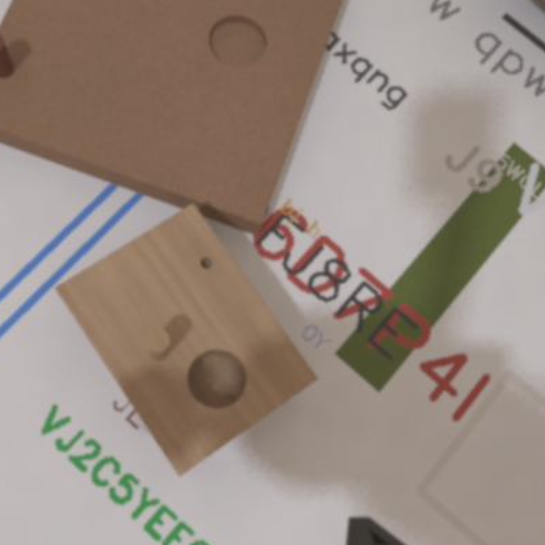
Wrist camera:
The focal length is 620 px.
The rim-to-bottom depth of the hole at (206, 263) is 5 mm.
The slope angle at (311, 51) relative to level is 0 deg.
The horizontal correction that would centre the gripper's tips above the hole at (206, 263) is 90 mm.
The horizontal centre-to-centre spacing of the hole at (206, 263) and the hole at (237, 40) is 106 mm.
